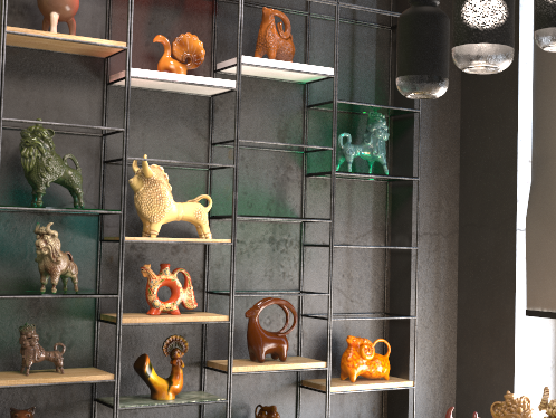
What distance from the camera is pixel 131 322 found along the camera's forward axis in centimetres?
409

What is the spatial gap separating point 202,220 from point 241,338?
2.16ft

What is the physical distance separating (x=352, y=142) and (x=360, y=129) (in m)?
0.08

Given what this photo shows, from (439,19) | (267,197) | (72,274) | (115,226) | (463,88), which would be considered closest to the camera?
(439,19)

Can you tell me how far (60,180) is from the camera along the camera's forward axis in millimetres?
4032

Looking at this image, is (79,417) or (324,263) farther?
(324,263)

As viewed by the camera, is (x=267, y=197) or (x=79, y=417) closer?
(x=79, y=417)

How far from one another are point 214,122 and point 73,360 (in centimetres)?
122

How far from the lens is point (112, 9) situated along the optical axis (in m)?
4.35

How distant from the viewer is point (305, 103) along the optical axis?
4.79 metres

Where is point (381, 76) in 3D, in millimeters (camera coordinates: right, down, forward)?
(530, -679, 5025)

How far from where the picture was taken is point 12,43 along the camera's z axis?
4.08m

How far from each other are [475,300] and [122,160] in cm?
192

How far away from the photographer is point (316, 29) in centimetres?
485

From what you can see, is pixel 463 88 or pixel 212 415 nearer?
pixel 212 415

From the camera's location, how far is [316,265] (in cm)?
482

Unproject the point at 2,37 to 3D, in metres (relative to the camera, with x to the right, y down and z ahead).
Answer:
(-1.04, -0.65, 3.86)

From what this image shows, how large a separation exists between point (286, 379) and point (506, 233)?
1.27 meters

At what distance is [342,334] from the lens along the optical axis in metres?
4.88

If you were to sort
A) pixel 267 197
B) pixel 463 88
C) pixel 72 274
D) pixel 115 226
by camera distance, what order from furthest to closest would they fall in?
1. pixel 463 88
2. pixel 267 197
3. pixel 115 226
4. pixel 72 274

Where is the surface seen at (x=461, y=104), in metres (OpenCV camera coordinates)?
(0.95, -0.54, 5.04)

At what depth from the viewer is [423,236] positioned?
4909mm

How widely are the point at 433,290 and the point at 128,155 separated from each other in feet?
5.46
